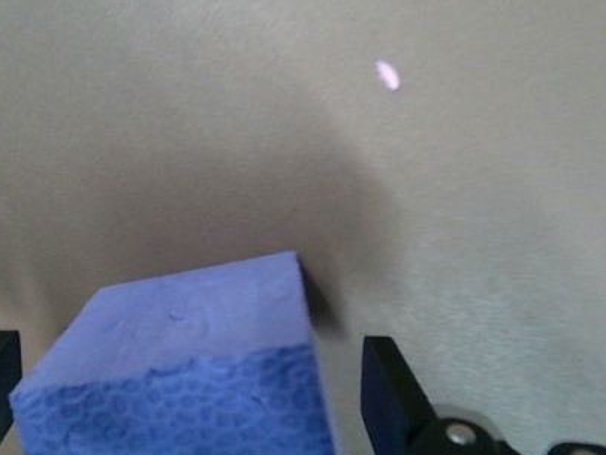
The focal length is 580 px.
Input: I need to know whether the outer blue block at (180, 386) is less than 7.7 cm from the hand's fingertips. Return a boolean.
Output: True
